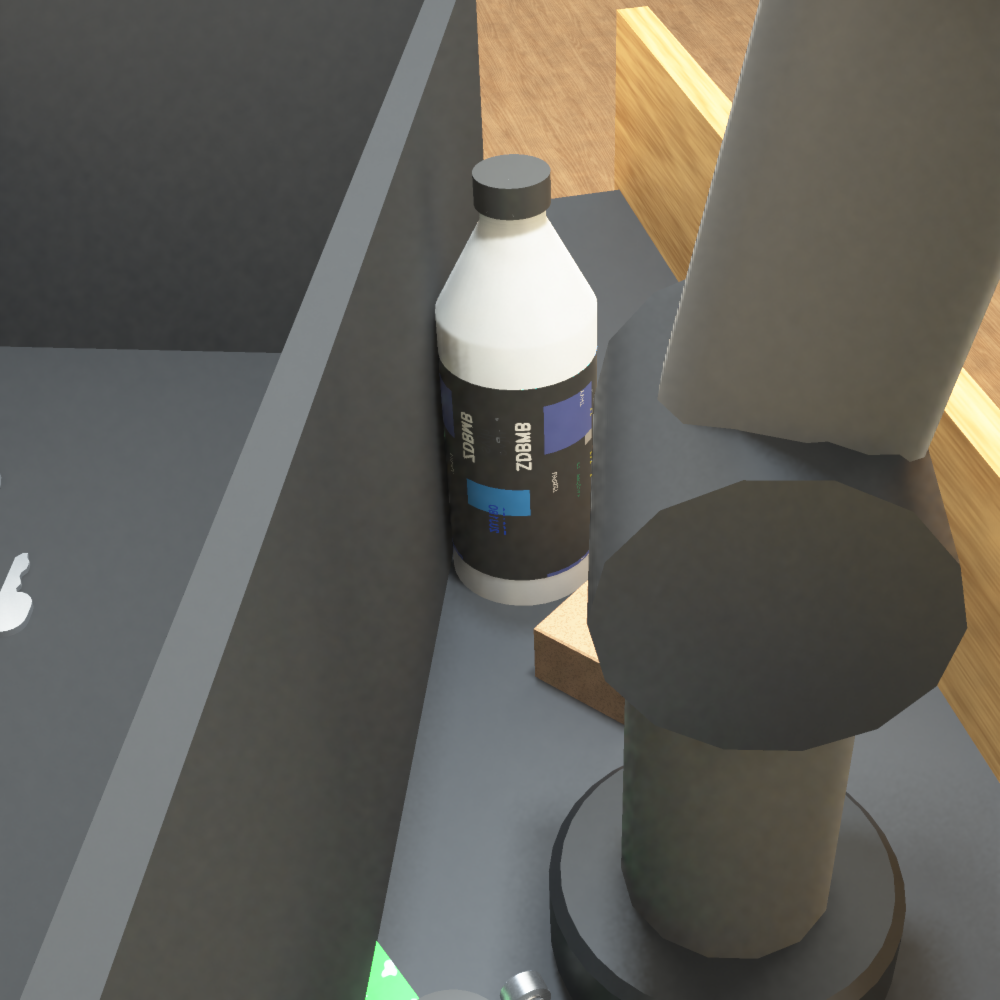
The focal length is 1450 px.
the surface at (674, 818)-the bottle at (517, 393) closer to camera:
The surface at (674, 818).
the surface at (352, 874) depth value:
46.2 cm.
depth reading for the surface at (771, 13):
29.9 cm.
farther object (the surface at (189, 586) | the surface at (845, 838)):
The surface at (845, 838).
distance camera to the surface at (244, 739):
33.1 cm.
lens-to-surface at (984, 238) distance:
30.6 cm.
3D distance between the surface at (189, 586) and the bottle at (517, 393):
26.5 cm.
